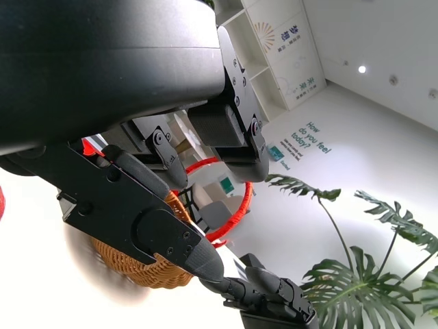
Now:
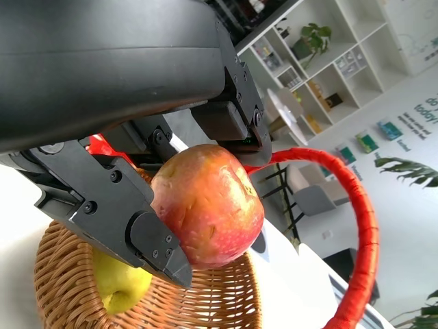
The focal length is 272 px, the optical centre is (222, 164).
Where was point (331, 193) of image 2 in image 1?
[231, 207]
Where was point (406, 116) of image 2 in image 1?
[286, 142]
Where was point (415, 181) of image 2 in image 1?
[292, 191]
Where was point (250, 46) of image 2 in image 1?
hidden
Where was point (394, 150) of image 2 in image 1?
[279, 169]
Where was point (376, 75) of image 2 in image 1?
[263, 107]
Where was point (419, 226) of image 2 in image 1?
[298, 229]
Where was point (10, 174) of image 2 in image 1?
hidden
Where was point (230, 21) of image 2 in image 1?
hidden
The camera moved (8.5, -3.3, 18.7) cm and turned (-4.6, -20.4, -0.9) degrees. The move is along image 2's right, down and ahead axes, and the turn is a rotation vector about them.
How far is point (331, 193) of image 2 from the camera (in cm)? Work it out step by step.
Same point in image 1: (231, 207)
Lens distortion: small
With the camera's turn undone = (231, 207) rotated by (4.6, 20.4, 0.9) degrees = (332, 188)
Shift in y = 188 − 193 = -5 px, too small to triangulate
Depth ≈ 278.5 cm
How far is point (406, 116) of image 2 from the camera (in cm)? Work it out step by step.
Same point in image 1: (286, 142)
Lens distortion: small
With the camera's turn undone = (286, 142) rotated by (4.6, 20.4, 0.9) degrees = (405, 116)
Shift in x = 405 − 406 = -1 px, too small to triangulate
Depth ≈ 302.2 cm
